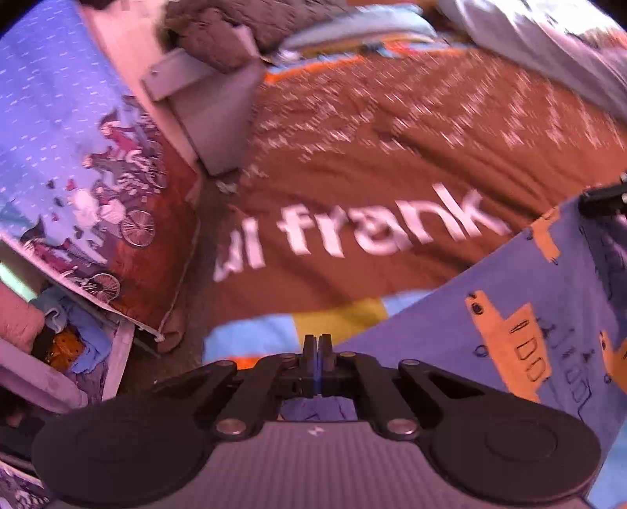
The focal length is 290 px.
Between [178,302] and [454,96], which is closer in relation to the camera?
[454,96]

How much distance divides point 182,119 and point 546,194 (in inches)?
48.92

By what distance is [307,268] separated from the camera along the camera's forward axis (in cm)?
23.7

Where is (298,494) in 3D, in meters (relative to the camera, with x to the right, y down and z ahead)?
(-0.003, 0.039, 0.040)

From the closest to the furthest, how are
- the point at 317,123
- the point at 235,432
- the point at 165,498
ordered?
1. the point at 165,498
2. the point at 235,432
3. the point at 317,123

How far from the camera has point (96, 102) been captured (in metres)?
0.464

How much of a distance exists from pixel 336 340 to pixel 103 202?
0.616 m

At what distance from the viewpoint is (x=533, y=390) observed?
0.143 meters

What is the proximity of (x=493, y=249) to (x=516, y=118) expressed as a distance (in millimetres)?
322

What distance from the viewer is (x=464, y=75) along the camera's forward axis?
497 mm

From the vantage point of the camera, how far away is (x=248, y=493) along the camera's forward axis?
3.9cm

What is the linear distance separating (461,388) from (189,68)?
111.9 cm

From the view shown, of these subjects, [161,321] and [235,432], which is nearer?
[235,432]

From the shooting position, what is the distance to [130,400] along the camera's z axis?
0.060 m

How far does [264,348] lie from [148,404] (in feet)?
0.465

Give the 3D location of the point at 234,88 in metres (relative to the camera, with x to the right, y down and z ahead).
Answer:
(-0.303, -0.681, 0.892)

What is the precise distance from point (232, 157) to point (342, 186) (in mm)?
1064

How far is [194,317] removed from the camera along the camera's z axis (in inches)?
32.03

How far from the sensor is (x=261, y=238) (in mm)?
265

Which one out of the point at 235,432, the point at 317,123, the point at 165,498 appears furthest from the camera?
the point at 317,123

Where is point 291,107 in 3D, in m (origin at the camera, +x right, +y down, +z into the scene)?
(-0.047, -0.311, 0.488)

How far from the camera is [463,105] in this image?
39.9cm

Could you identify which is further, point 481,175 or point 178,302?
point 178,302
